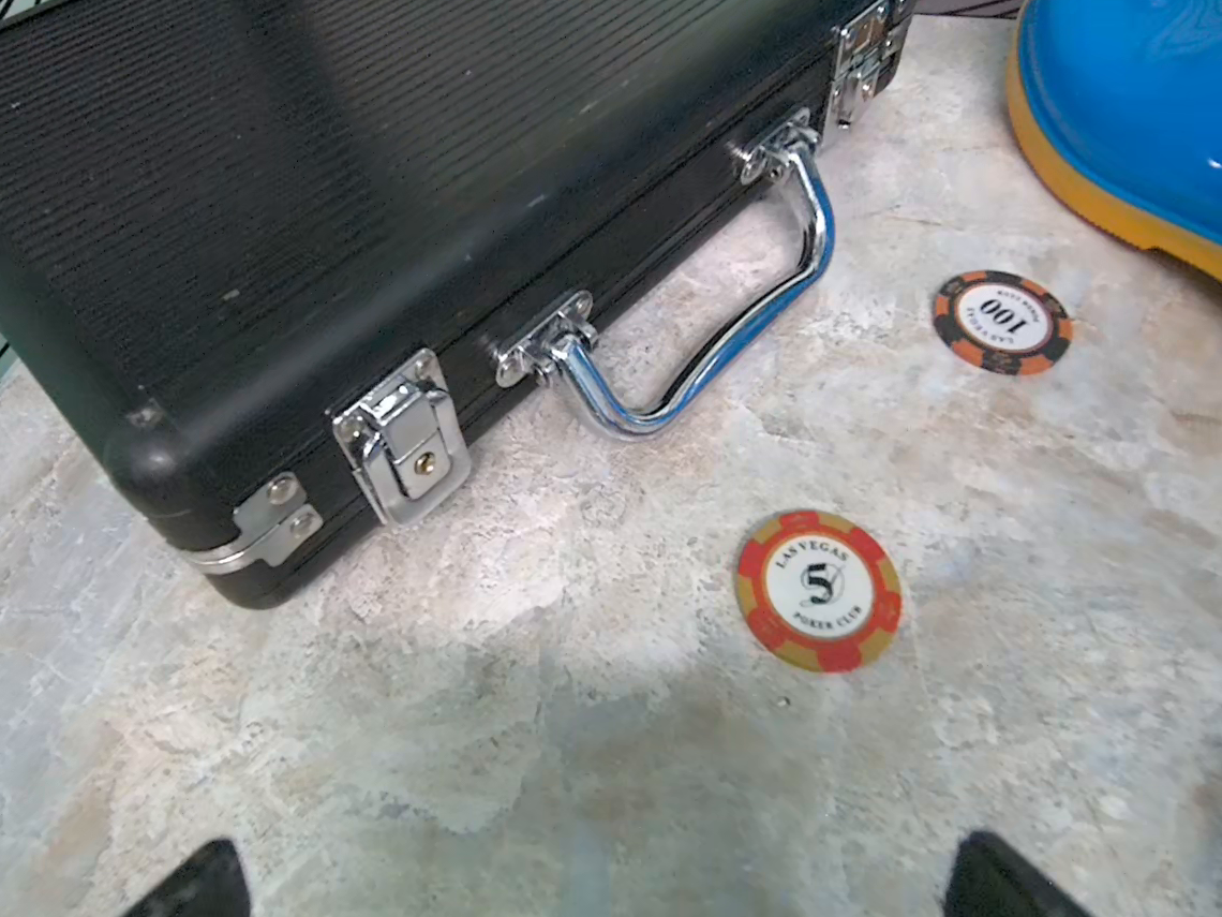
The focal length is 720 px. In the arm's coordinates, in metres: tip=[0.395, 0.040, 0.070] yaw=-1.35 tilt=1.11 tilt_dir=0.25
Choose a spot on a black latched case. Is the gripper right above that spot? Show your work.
Black latched case: at (364, 142)
Going straight down, the gripper lands at: (617, 916)
Offset right in the image ≈ -0.060 m
Offset up in the image ≈ 0.156 m
Image right, in the arm's axes = (cos(yaw), sin(yaw)) = (cos(-1.35), sin(-1.35)) = (0.219, -0.976)
Image up, in the arm's axes = (-sin(yaw), cos(yaw)) = (0.976, 0.219)
Move = offset right * image right + offset up * image up = -0.060 * (0.219, -0.976) + 0.156 * (0.976, 0.219) = (0.139, 0.093) m
Target = tip + move = (0.395, 0.040) + (0.139, 0.093) = (0.534, 0.133) m
Distance to move = sqrt(0.139^2 + 0.093^2) = 0.167 m
Lined up (within 0.02 m)? 0.167 >= 0.02, so no
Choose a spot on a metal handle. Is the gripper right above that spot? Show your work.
Metal handle: at (550, 351)
Going straight down, the gripper lands at: (617, 916)
Offset right in the image ≈ -0.014 m
Offset up in the image ≈ 0.116 m
Image right, in the arm's axes = (cos(yaw), sin(yaw)) = (cos(-1.35), sin(-1.35)) = (0.219, -0.976)
Image up, in the arm's axes = (-sin(yaw), cos(yaw)) = (0.976, 0.219)
Move = offset right * image right + offset up * image up = -0.014 * (0.219, -0.976) + 0.116 * (0.976, 0.219) = (0.110, 0.039) m
Target = tip + move = (0.395, 0.040) + (0.110, 0.039) = (0.505, 0.079) m
Distance to move = sqrt(0.110^2 + 0.039^2) = 0.117 m
Lined up (within 0.02 m)? 0.117 >= 0.02, so no
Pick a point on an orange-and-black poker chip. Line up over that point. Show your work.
Orange-and-black poker chip: at (1000, 320)
Going straight down, the gripper lands at: (617, 916)
Offset right in the image ≈ 0.126 m
Offset up in the image ≈ 0.152 m
Image right, in the arm's axes = (cos(yaw), sin(yaw)) = (cos(-1.35), sin(-1.35)) = (0.219, -0.976)
Image up, in the arm's axes = (-sin(yaw), cos(yaw)) = (0.976, 0.219)
Move = offset right * image right + offset up * image up = 0.126 * (0.219, -0.976) + 0.152 * (0.976, 0.219) = (0.176, -0.090) m
Target = tip + move = (0.395, 0.040) + (0.176, -0.090) = (0.571, -0.050) m
Distance to move = sqrt(0.176^2 + (-0.090)^2) = 0.198 m
Already lined up (within 0.02 m)? 0.198 >= 0.02, so no
